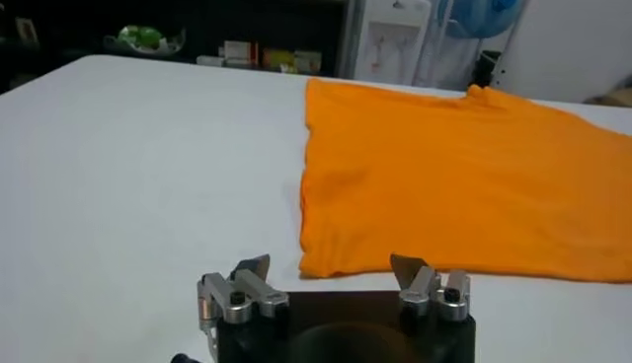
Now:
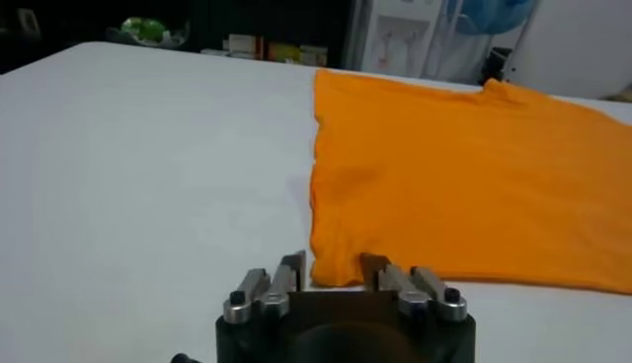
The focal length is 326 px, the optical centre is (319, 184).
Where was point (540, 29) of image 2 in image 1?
[529, 32]
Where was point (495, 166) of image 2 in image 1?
[473, 168]
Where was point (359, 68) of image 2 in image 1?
[352, 73]
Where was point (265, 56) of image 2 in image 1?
[259, 62]
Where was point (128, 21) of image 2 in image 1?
[125, 29]
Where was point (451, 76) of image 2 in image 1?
[443, 79]
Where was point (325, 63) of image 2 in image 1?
[319, 68]
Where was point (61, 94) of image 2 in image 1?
[68, 106]
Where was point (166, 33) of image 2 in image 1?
[162, 40]
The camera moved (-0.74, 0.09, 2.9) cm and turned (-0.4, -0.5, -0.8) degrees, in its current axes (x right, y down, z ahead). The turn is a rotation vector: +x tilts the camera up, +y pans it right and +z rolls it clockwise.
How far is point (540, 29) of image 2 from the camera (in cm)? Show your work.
Match in image 1: (529, 32)
Lens distortion: small
Without the rotation = (529, 32) rotated by (0.4, 0.5, 0.8) degrees = (536, 31)
Parallax in x = 536 - 540 = -4 px, too small to triangulate
Depth by eye ≈ 178.3 cm
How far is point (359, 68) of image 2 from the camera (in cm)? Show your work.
Match in image 1: (352, 73)
Lens distortion: small
Without the rotation = (352, 73) rotated by (0.4, 0.5, 0.8) degrees = (357, 71)
Parallax in y = 71 - 68 = 3 px, too small to triangulate
Depth by eye ≈ 154.5 cm
